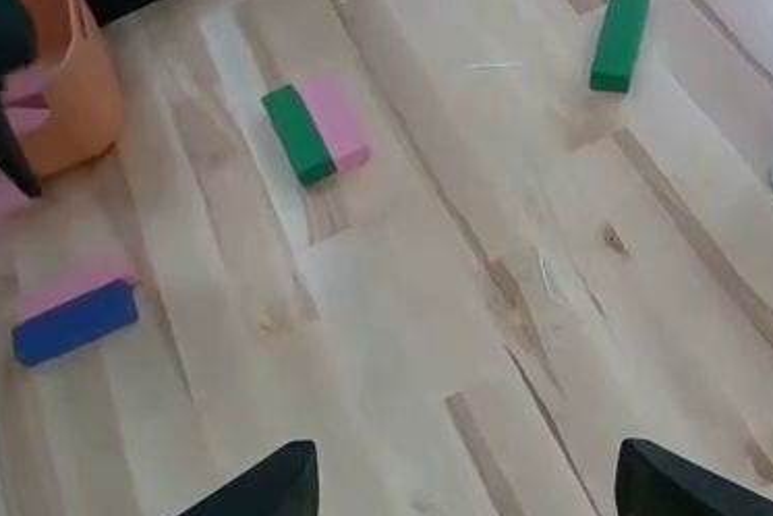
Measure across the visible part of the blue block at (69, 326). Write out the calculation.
Actual size: about 7.8 cm
Edges: (15, 351), (133, 298)
Size in pixels = sqrt((133 - 15)^2 + (351 - 298)^2) = 129 px
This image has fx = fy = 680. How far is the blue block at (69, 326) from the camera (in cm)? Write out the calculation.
Distance from the camera = focal length * actual size / size in pixels = 680 * 7.8 / 129 = 41.1 cm
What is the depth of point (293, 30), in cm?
49.4
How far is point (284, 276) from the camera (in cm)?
41.3
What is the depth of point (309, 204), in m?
0.431
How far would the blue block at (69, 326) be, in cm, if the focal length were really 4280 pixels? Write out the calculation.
Distance from the camera = focal length * actual size / size in pixels = 4280 * 7.8 / 129 = 258.8 cm
